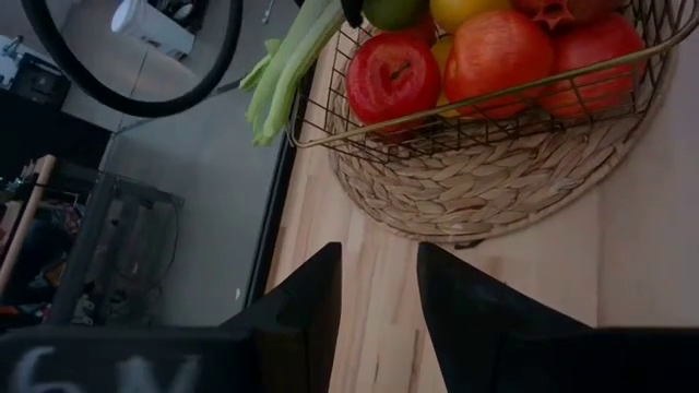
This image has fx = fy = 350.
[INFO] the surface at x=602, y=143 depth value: 28.5 centimetres
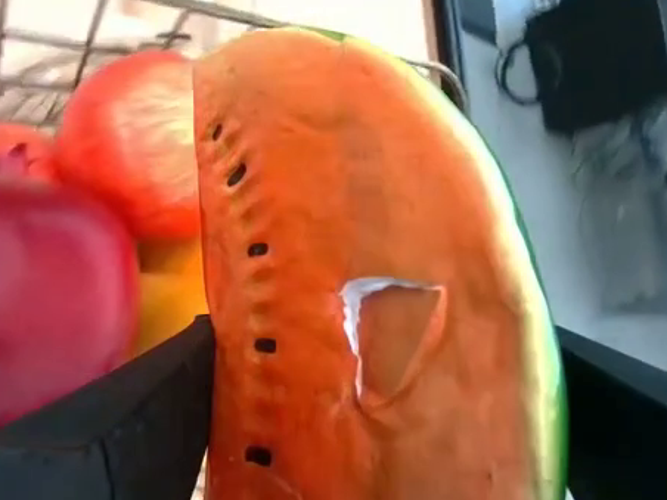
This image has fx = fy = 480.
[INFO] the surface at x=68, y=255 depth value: 12.8 centimetres
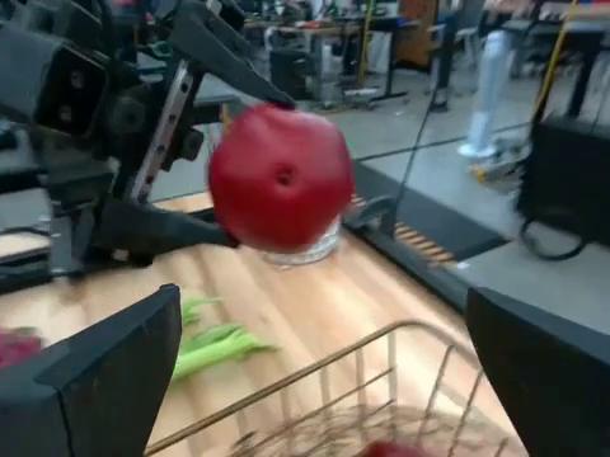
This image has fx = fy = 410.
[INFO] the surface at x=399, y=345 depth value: 45.0 centimetres
